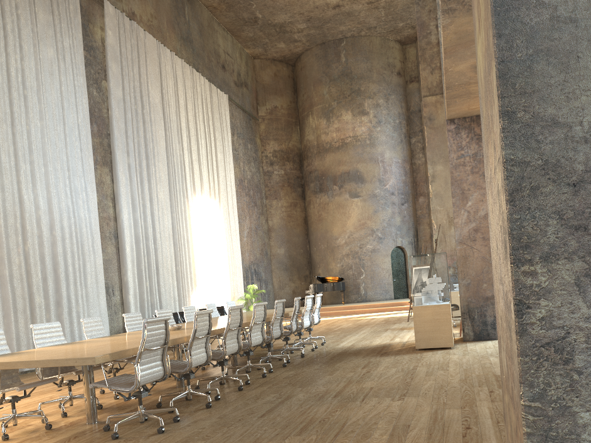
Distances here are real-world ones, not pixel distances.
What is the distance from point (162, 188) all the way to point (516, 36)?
1440 cm

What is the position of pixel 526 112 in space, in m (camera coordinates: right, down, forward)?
(0.88, -0.41, 2.18)

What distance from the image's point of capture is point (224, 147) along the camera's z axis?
20.8 m

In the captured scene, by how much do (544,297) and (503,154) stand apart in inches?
22.6

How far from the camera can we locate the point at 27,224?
10.6 meters

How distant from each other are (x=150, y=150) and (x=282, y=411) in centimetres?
1180

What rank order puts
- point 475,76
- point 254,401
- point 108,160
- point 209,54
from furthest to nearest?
point 209,54
point 108,160
point 475,76
point 254,401

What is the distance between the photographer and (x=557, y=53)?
217cm

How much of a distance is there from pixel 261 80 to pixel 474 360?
2076 cm

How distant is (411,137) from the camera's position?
25389 mm

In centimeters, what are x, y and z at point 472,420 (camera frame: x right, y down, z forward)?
(141, 158, 421)

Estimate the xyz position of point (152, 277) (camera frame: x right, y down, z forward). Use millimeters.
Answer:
(-3799, 1489, 14581)

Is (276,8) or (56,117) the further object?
(276,8)

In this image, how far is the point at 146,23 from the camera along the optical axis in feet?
55.0

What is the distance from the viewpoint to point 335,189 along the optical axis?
24.2 metres

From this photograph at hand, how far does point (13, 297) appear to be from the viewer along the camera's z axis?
10.0 m

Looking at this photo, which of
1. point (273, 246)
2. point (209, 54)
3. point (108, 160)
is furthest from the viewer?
point (273, 246)

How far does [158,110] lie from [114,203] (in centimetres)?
374

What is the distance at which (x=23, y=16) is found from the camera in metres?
11.6

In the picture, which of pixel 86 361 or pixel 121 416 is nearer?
pixel 86 361

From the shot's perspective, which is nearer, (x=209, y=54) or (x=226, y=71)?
(x=209, y=54)

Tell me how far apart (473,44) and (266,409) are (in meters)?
4.83

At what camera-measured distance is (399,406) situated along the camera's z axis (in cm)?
492
